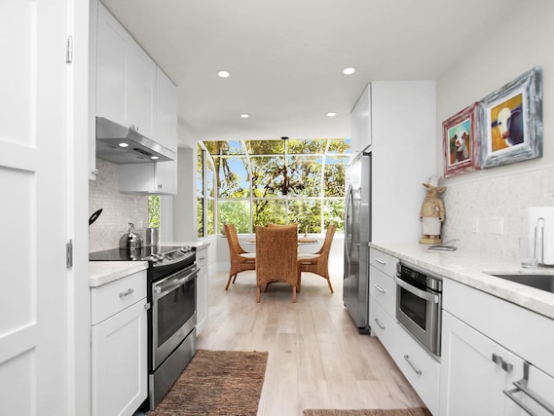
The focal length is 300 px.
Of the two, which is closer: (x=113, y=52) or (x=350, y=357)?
(x=113, y=52)

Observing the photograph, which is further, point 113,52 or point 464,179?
point 464,179

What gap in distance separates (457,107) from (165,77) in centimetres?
256

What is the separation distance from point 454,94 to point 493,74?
508 millimetres

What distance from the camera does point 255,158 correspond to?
21.8 ft

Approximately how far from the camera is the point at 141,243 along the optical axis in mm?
2437

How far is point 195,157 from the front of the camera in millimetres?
5358

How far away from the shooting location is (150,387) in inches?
69.2

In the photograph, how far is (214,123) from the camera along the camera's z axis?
437 centimetres

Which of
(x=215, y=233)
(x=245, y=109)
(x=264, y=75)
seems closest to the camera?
(x=264, y=75)

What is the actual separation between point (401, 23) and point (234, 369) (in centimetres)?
272

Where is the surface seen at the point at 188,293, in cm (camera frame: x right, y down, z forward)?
(-68, 66, 230)

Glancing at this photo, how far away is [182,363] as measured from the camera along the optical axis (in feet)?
7.17

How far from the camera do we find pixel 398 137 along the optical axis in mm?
2879

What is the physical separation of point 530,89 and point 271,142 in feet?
17.0

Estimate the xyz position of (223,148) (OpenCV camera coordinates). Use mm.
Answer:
(-1171, -1300, 6569)

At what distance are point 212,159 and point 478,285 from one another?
5946 millimetres

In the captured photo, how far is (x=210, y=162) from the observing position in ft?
21.1

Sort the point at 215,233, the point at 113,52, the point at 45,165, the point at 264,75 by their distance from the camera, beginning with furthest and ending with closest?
the point at 215,233
the point at 264,75
the point at 113,52
the point at 45,165

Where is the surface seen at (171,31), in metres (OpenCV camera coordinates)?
(-0.74, -1.23, 2.10)

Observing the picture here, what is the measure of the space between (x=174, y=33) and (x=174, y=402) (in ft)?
8.03

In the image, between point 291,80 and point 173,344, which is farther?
point 291,80

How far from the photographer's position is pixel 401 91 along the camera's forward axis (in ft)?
9.48
